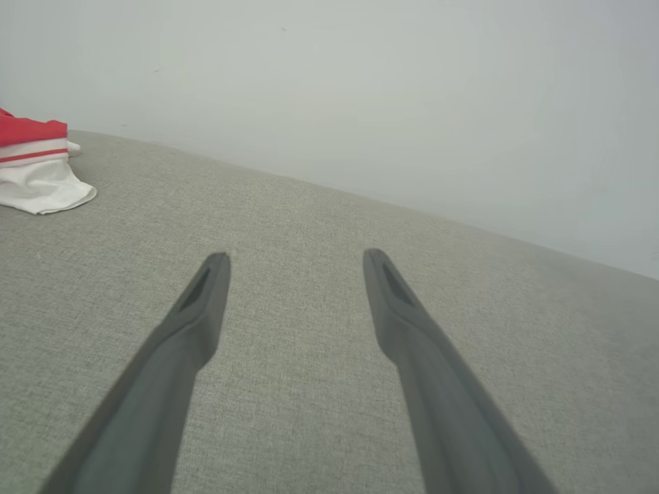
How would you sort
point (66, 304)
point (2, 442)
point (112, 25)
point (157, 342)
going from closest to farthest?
point (157, 342) < point (2, 442) < point (66, 304) < point (112, 25)

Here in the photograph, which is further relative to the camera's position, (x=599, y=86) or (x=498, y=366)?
(x=599, y=86)

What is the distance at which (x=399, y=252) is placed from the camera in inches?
14.86

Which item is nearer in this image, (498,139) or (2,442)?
(2,442)

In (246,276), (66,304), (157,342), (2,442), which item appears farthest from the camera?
(246,276)

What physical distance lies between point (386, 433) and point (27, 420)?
20.4 centimetres

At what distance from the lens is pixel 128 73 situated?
57.2cm

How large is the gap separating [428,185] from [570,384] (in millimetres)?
451

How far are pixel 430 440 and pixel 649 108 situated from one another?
2.572 feet

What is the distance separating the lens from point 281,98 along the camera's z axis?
0.587m

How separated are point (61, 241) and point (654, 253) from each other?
1047 mm

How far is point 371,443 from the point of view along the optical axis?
0.209 m

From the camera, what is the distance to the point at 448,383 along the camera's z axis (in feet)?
0.210

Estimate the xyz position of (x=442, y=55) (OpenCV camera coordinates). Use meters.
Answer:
(0.183, -0.311, 0.539)

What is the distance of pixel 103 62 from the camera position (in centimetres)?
56.1

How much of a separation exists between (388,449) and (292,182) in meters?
0.354

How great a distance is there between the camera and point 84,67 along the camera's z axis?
0.567 metres

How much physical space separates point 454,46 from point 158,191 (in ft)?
1.633

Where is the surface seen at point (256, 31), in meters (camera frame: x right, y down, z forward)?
(-0.119, -0.352, 0.527)

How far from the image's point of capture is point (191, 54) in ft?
1.805

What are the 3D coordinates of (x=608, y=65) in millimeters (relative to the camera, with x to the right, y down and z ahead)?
(452, -294, 533)

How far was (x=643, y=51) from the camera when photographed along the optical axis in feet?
1.699

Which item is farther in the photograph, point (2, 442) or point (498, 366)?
point (498, 366)
